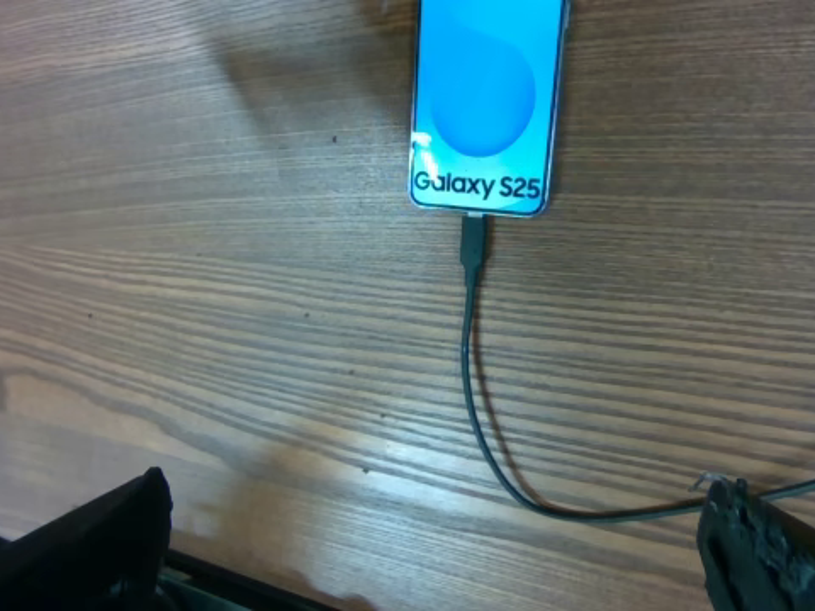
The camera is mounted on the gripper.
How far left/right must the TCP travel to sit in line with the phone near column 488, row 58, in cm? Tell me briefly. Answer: Should be 2.2cm to the right.
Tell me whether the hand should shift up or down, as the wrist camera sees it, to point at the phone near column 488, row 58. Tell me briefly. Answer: The answer is up.
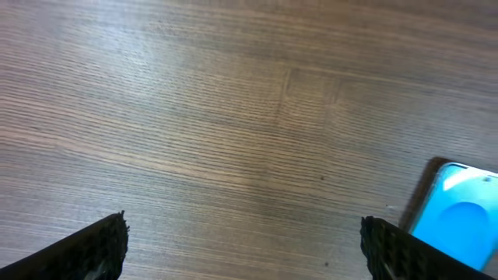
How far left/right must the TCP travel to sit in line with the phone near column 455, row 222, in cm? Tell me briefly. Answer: Should be 16.5cm to the right.
